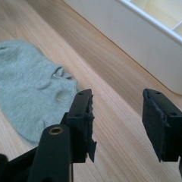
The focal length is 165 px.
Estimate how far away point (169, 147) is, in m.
0.07
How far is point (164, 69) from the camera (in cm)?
15.3
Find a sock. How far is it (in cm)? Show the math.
Location: (29, 88)
Edges: (1, 109), (50, 60)
Apparent span = √((50 − 1)² + (109 − 60)²) = 69 px
Physical span ≈ 8.2 cm
Depth = focal length × physical span / apparent span = 165 × 8.2 / 69 = 19.6 cm
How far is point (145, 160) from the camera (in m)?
0.15
